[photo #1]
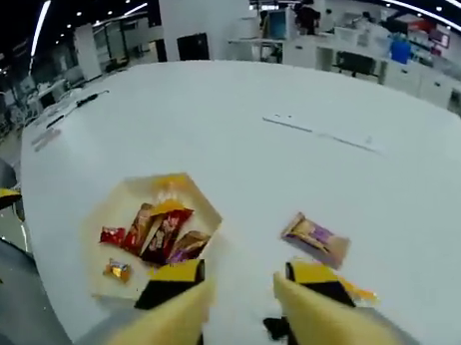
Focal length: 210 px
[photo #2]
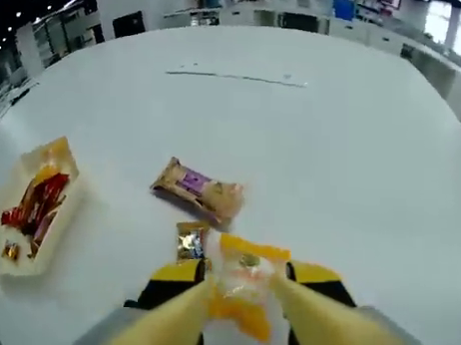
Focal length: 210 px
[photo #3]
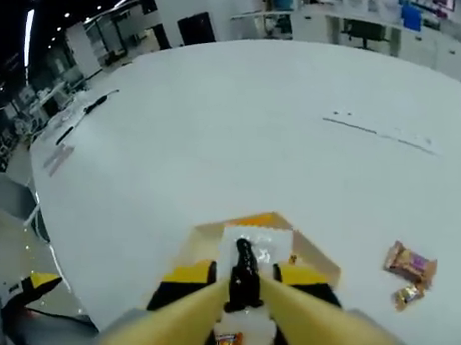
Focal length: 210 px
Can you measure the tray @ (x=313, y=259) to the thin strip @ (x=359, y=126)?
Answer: 29.5 cm
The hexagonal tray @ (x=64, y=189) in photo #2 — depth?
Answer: 19.6 cm
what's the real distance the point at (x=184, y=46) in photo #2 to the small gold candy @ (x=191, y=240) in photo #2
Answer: 60.8 cm
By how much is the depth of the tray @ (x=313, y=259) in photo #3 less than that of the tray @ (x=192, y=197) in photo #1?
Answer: 8.1 cm
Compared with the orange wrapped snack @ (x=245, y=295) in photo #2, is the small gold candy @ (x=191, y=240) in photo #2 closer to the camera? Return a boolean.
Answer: false
